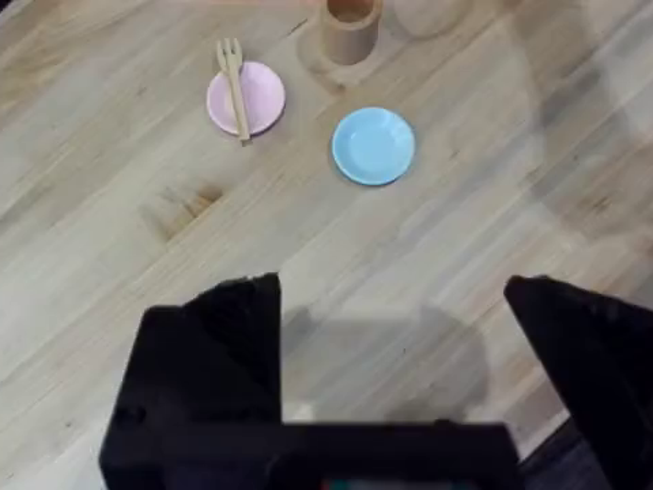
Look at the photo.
Let me check the distance from the fork at pixel (234, 89) to the pink plate at pixel (259, 102). Tell me briefly. Answer: Around 2.8 centimetres, point to point.
dist the surface at (521, 274) to the surface at (234, 138)? Tell me briefly. Answer: roughly 30.2 centimetres
What's the range from the camera to the fork at pixel (234, 89)? Tell me briefly. Answer: Approximately 49.6 centimetres.
